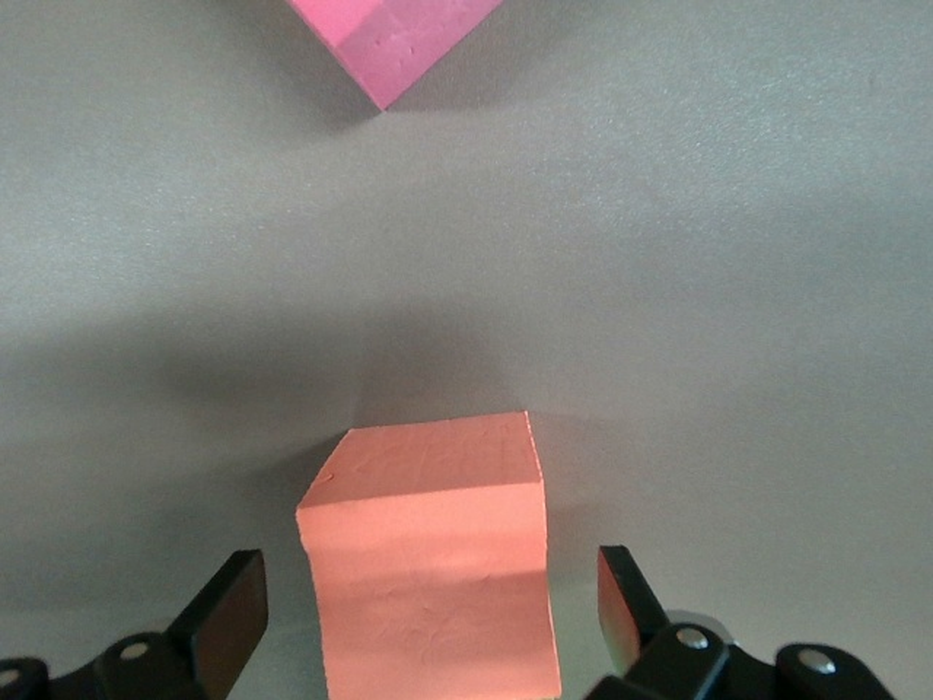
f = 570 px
In the wrist camera image, the vertical offset of the pink block at (x=423, y=524) from the gripper's pointing line is 0.024 metres up.
The range from the camera to the pink block at (x=423, y=524) is 0.130 metres.
